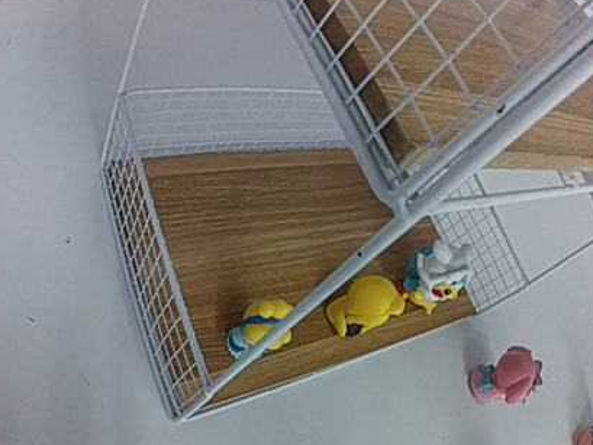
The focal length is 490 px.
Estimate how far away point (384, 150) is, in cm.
11.2
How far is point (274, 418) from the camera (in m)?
0.329
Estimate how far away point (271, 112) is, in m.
0.443
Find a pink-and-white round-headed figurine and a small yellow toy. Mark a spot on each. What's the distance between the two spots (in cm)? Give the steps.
Pink-and-white round-headed figurine: at (509, 380), depth ~ 40.4 cm
Small yellow toy: at (371, 300), depth ~ 33.5 cm
Gap across the image ~ 14.2 cm
Depth gap = 40.4 - 33.5 = 6.9 cm
Distance = sqrt(gap across the image**2 + depth gap**2) = sqrt(14.2**2 + 6.9**2) = 15.8 cm
